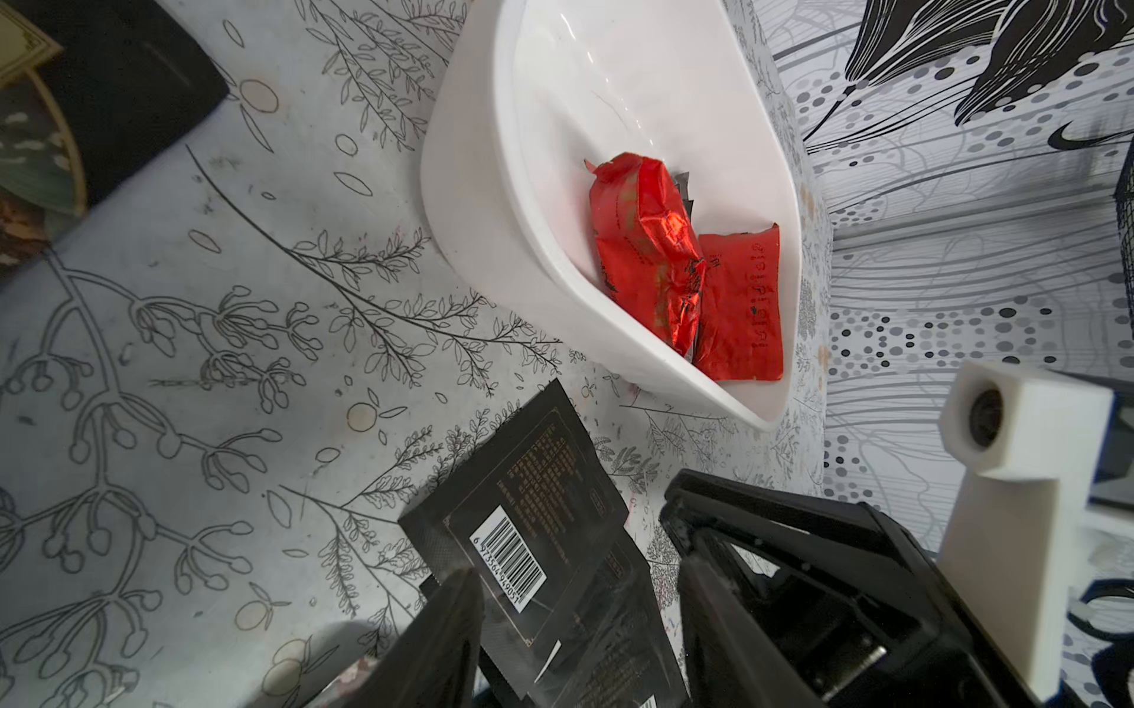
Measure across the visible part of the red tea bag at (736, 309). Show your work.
Actual size ≈ 9.7 cm
Edges: (734, 234), (739, 379)
Size in pixels = √((739 - 734)² + (379 - 234)²) = 145 px
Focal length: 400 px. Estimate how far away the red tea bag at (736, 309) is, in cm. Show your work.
Depth = focal length · actual size / size in pixels = 400 · 9.7 / 145 = 26.8 cm
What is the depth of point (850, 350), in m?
0.679
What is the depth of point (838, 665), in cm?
13.2
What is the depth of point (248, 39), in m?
0.109
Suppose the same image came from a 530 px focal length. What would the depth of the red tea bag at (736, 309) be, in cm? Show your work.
Depth = focal length · actual size / size in pixels = 530 · 9.7 / 145 = 35.5 cm
